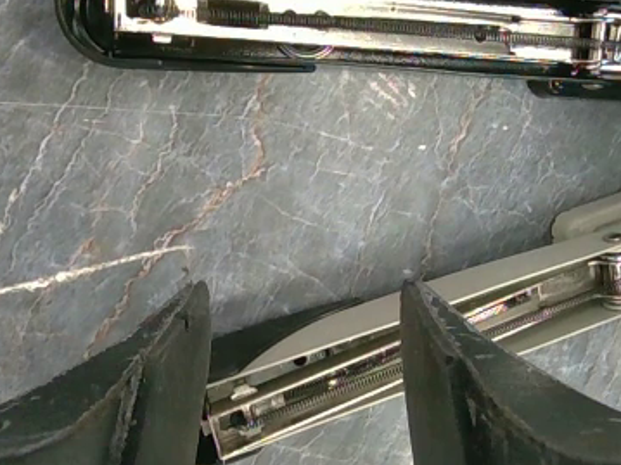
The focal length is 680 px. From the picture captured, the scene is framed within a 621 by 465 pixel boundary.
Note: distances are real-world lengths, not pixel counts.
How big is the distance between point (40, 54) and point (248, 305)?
0.089 metres

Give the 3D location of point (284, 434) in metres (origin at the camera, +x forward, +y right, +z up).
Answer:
(0.185, -0.007, -0.055)

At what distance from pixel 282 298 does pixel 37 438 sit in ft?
0.447

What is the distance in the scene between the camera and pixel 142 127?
0.595ft

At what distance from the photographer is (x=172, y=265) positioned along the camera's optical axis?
192mm

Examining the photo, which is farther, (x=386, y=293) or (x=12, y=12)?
(x=386, y=293)

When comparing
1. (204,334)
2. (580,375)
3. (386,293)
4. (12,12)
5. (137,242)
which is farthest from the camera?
(580,375)

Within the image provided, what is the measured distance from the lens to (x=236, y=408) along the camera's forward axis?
17.6 cm

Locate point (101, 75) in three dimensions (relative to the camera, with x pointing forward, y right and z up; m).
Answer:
(0.175, -0.054, 0.041)

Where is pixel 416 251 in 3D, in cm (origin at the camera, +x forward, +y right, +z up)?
(21.5, 3.3, -0.6)

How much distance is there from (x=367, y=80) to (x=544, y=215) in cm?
7.8

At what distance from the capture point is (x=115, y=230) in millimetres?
186

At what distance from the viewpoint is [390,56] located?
17.2cm

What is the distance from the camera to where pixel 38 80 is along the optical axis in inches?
6.73

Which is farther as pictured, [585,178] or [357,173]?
[585,178]

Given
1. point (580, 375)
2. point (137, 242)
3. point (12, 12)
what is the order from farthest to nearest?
1. point (580, 375)
2. point (137, 242)
3. point (12, 12)

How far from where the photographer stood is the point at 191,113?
0.184 metres

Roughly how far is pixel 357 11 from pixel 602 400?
0.176 meters

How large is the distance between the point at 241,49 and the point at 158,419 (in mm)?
93

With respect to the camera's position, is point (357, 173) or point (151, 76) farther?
point (357, 173)

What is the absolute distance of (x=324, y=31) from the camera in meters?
0.164

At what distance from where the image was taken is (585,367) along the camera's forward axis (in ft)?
0.810
